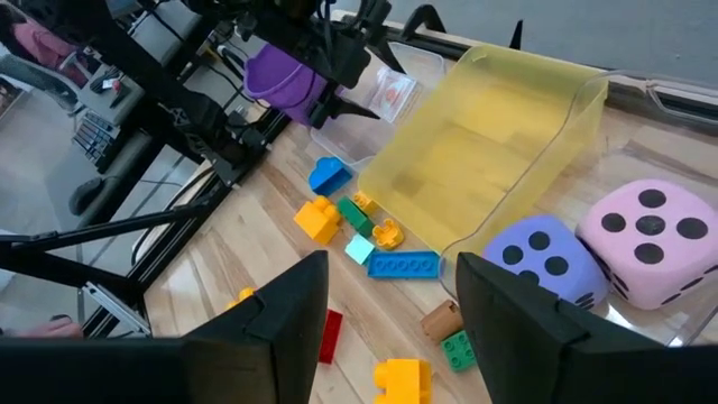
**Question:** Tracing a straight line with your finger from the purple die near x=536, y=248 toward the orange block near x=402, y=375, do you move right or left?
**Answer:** Left.

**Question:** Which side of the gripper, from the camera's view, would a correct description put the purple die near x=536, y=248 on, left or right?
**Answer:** Right.

